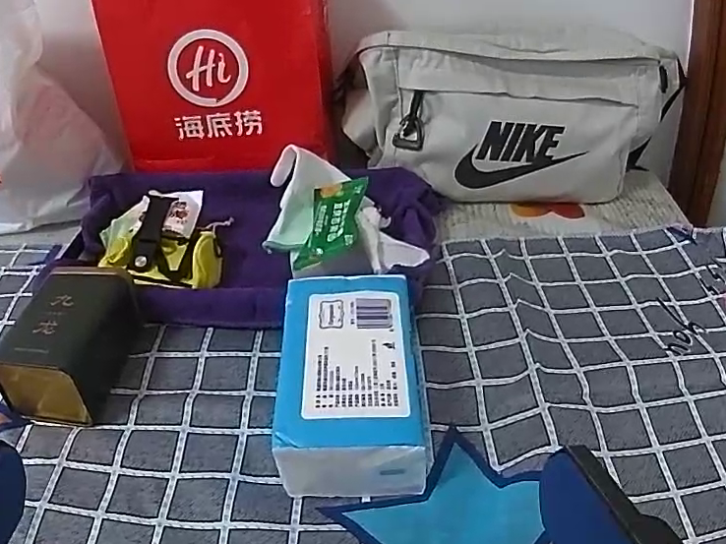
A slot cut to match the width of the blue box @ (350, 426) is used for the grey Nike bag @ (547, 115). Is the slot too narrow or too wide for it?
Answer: too narrow
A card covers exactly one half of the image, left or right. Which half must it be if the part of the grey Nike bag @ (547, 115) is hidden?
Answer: right
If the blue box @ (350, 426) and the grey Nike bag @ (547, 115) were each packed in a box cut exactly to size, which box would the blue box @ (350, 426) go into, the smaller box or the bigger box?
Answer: the smaller box
